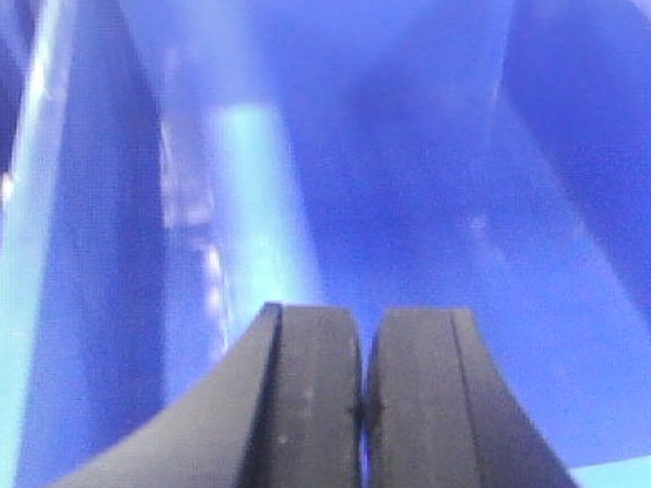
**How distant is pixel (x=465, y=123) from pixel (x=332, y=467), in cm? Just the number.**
57.8

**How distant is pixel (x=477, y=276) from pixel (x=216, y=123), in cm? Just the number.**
24.9

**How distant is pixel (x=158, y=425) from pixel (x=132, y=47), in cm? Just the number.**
55.5

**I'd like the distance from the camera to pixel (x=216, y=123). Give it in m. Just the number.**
0.650

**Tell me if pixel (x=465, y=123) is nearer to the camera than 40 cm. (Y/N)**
N

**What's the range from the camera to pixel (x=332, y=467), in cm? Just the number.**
9.1

